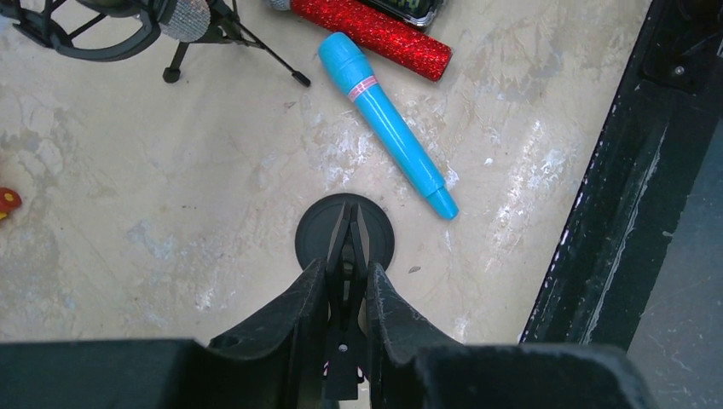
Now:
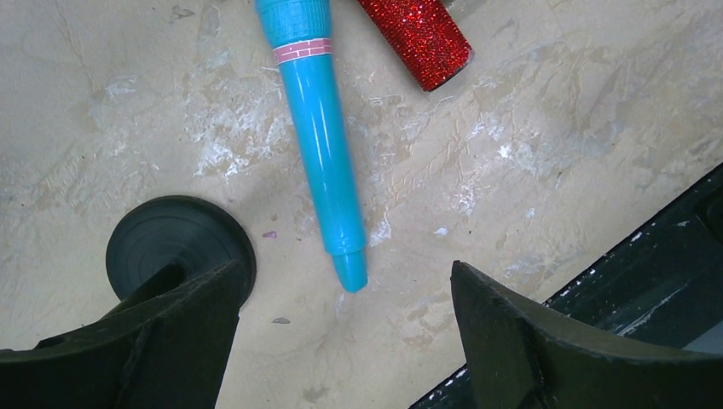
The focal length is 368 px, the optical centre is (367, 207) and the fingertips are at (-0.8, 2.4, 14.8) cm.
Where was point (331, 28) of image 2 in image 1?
[372, 71]
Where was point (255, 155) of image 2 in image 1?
[356, 164]
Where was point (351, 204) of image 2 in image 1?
[424, 157]
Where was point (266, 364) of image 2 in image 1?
[418, 308]
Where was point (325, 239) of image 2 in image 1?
[419, 190]
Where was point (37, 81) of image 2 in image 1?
[223, 176]
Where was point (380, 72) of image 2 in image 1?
[407, 87]
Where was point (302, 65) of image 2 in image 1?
[367, 93]
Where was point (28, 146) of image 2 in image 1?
[226, 216]
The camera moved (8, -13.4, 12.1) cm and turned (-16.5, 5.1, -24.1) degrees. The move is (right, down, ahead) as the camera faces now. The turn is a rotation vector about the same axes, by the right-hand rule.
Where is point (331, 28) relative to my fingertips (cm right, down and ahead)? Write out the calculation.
In image 1: (372, 71)
Lens distortion: small
Without the rotation = (372, 71) rotated by (16.5, -5.1, 24.1) degrees = (427, -54)
Disparity in x = 427 - 331 = 96 px
Pixels from centre = 427 - 367 = 60 px
Depth = (focal length * move right - pixels from centre * move ahead) / disparity = (368 * 8 - 60 * 12.1) / 96 = (2944 - 726) / 96 = 2218 / 96 = 23.1 cm
Right of the camera = (x - centre x) * depth / focal length = (331 - 367) * 23.1 / 368 = -2.3 cm
Down from the camera = (y - centre y) * depth / focal length = (28 - 207) * 23.1 / 368 = -11.2 cm
From the fingertips = (right, down, depth) - fingertips = (-2.3, -11.2, 23.1) - (-0.8, 2.4, 14.8) = (-1.5, -13.6, 8.3) cm
Is that point where the fingertips would close? no
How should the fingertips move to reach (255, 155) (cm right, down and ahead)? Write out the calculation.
In image 1: (356, 164)
Lens distortion: small
Without the rotation = (356, 164) rotated by (16.5, -5.1, 24.1) degrees = (365, 44)
Disparity in y = 44 - 155 = -111 px
Pixels from centre = 44 - 207 = -163 px
Depth = (focal length * move down - pixels from centre * move ahead) / disparity = (368 * (-13.4) - (-163) * 12.1) / (-111) = (-4931.2 - (-1972.3)) / (-111) = -2958.9 / (-111) = 26.7 cm
Right of the camera = (x - centre x) * depth / focal length = (255 - 367) * 26.7 / 368 = -8.1 cm
Down from the camera = (y - centre y) * depth / focal length = (155 - 207) * 26.7 / 368 = -3.8 cm
From the fingertips = (right, down, depth) - fingertips = (-8.1, -3.8, 26.7) - (-0.8, 2.4, 14.8) = (-7.3, -6.2, 11.9) cm
Is that point where the fingertips would close? no
